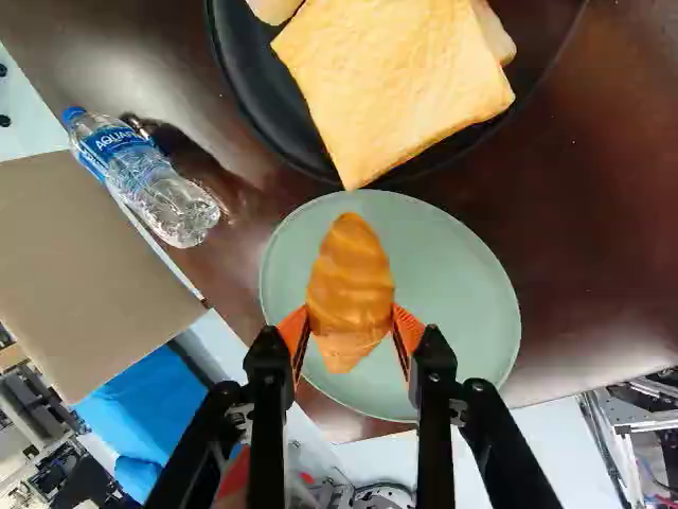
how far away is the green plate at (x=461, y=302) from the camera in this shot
22.2 centimeters
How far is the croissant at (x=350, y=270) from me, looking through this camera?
16.3 centimeters
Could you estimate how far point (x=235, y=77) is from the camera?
21.1 centimeters
